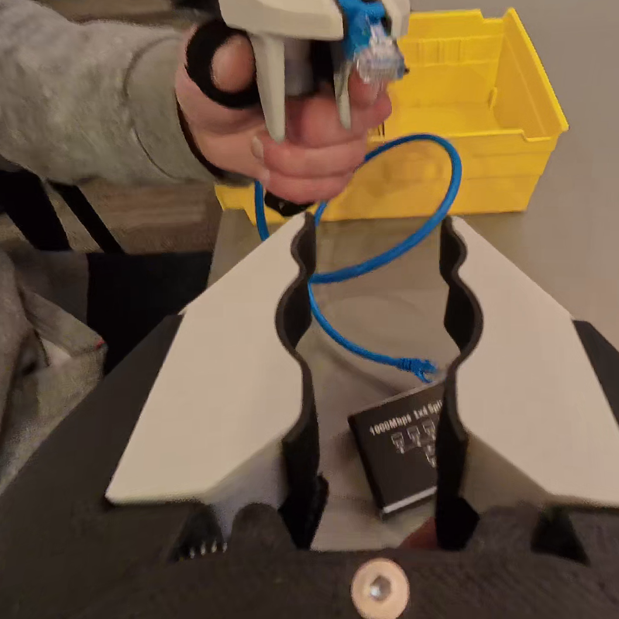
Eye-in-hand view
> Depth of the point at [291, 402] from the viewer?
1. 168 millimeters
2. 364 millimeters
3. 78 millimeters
3. 78 millimeters
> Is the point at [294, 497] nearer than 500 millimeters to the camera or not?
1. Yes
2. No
1. Yes
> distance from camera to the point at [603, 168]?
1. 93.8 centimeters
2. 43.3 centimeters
2. 43.3 centimeters
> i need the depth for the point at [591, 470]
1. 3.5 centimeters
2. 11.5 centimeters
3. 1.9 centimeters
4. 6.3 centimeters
4. 6.3 centimeters
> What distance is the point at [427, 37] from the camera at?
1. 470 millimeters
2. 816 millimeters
1. 470 millimeters
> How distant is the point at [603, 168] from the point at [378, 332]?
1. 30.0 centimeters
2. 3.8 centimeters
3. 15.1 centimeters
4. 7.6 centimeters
1. 30.0 centimeters
